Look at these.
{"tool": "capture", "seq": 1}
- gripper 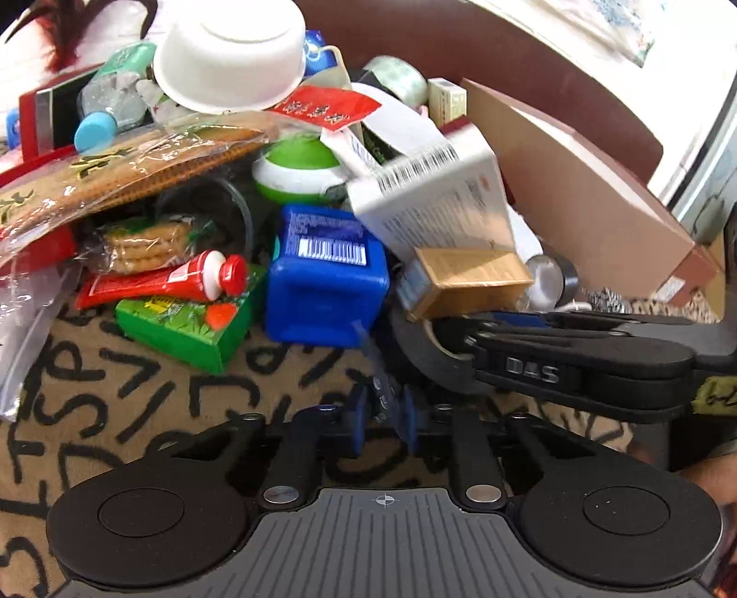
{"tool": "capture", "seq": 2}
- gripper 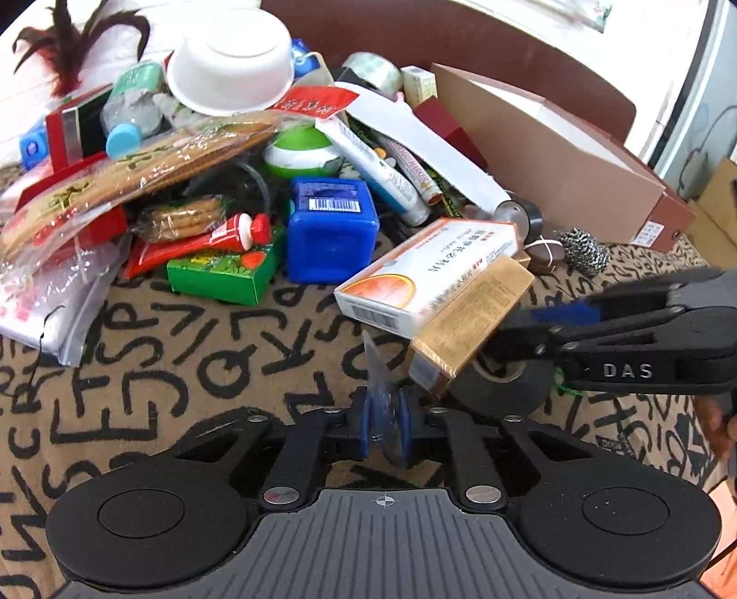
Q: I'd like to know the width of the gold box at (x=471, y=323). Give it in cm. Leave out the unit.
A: 2.5
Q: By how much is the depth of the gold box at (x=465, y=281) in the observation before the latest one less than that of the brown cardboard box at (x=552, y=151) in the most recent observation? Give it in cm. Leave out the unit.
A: 12.2
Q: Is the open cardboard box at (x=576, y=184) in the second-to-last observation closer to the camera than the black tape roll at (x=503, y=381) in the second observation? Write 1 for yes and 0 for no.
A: 0
